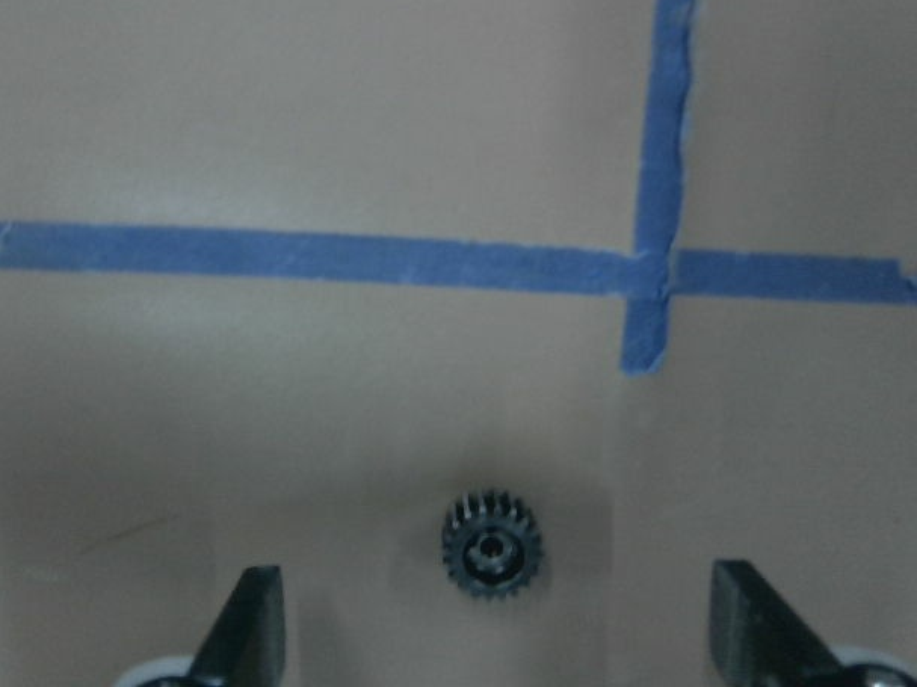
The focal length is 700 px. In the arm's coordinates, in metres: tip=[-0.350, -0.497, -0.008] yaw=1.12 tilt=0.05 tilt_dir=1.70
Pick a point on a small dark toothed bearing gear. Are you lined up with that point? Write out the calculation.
Small dark toothed bearing gear: pixel (490, 545)
Going straight down, the gripper lands at: (492, 578)
Error right in the image ≈ 0.000 m
Error up in the image ≈ 0.010 m
Image right, in the arm's axes = (cos(yaw), sin(yaw)) = (cos(1.12), sin(1.12)) = (0.436, 0.900)
Image up, in the arm's axes = (-sin(yaw), cos(yaw)) = (-0.900, 0.436)
Move = error right × image right + error up × image up = 0.000 × (0.436, 0.900) + 0.010 × (-0.900, 0.436) = (-0.009, 0.004) m
New position = tip + move = (-0.350, -0.497) + (-0.009, 0.004) = (-0.359, -0.493) m
Length of the move = √((-0.009)² + 0.004²) = 0.010 m
Lined up (within 0.02 m)? 0.010 < 0.02, so yes
